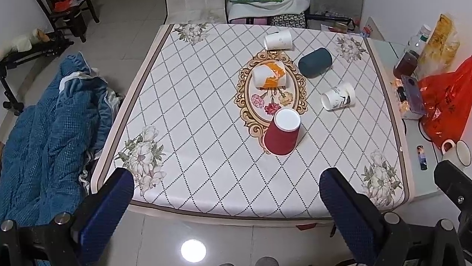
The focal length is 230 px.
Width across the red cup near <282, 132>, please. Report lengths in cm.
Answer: Maybe 8 centimetres.
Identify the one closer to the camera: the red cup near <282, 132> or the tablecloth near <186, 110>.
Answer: The red cup is in front.
